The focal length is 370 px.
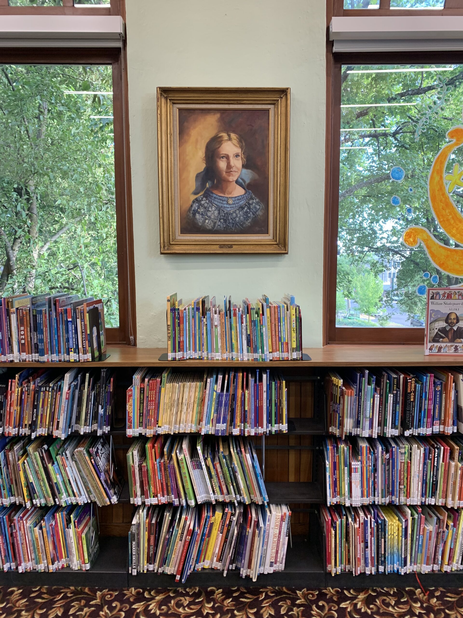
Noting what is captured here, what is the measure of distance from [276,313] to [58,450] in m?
1.25

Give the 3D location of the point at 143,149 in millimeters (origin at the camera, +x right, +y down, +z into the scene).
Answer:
(-469, -850, 1960)

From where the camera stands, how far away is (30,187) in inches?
82.5

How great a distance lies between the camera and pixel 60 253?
2139 millimetres

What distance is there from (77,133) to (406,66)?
73.7 inches

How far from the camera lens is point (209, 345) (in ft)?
5.67

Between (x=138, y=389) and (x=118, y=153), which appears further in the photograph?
(x=118, y=153)

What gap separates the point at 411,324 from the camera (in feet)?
7.08

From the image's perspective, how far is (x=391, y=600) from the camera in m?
1.74

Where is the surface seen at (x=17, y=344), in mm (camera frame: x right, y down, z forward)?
(-1007, 167, 1731)

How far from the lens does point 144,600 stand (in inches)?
68.7

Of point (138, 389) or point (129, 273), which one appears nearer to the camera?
point (138, 389)

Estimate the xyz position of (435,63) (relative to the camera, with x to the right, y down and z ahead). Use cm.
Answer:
(113, -136, 204)

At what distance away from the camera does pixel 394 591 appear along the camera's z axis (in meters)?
1.80

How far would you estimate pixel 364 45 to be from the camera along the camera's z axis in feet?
6.35

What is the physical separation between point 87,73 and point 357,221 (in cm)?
173

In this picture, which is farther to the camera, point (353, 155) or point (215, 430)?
point (353, 155)

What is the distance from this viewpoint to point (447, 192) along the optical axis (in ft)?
6.85

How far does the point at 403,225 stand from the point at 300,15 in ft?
4.01

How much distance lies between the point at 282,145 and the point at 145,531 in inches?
80.7

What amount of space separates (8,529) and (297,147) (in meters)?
2.43
